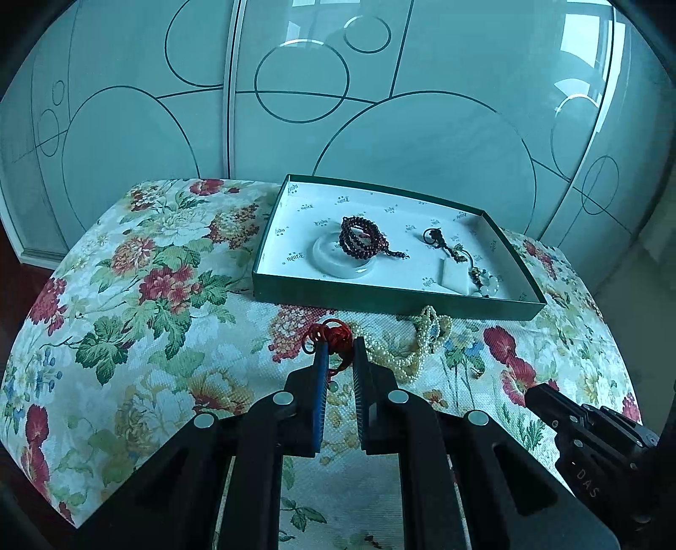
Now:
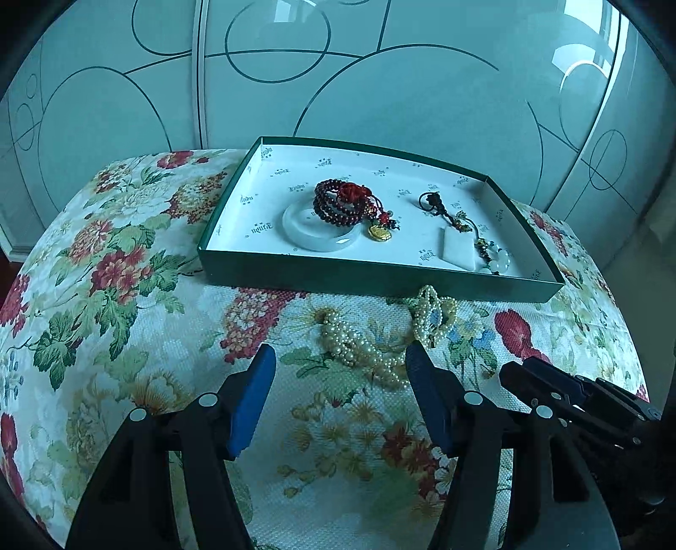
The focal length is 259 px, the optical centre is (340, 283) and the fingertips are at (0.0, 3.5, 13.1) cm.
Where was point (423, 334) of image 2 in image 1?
[424, 343]
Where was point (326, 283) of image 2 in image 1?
[349, 303]
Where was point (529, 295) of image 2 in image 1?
[515, 314]
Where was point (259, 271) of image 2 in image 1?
[296, 292]
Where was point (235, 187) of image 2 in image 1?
[273, 220]
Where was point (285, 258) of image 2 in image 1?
[318, 282]
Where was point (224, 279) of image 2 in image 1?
[268, 297]
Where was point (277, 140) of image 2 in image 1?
[302, 178]
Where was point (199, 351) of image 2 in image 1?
[250, 353]
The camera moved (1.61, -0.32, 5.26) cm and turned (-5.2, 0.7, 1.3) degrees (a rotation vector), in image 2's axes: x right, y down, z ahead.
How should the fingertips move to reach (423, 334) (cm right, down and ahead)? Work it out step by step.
In image 1: (424, 343)
Lens distortion: small
With the camera's turn undone = (424, 343) rotated by (5.2, -0.7, -1.3) degrees = (420, 317)
Shift in y = 317 - 334 = -17 px
Pixels from centre = 317 - 283 = 34 px
Depth = (focal length × move down - pixels from centre × move ahead) / shift = (259 × (-0.32) - 34 × 5.26) / (-17) = (-82.88 - 178.84) / (-17) = -261.72 / (-17) = 15.4 cm
Right of the camera ≈ 5.1 cm
Down from the camera ≈ 3.2 cm
From the fingertips = (right, down, depth) - fingertips = (5.1, 3.2, 15.4) - (0.0, 3.5, 13.1) = (5.1, -0.3, 2.3) cm
Between the fingers? no
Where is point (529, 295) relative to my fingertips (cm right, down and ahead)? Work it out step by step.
In image 1: (515, 314)
Lens distortion: too large to triangulate
Depth ≈ 20.2 cm
Right of the camera ≈ 18.2 cm
Down from the camera ≈ 1.1 cm
From the fingertips = (right, down, depth) - fingertips = (18.2, 1.1, 20.2) - (0.0, 3.5, 13.1) = (18.2, -2.4, 7.1) cm
Between the fingers? no
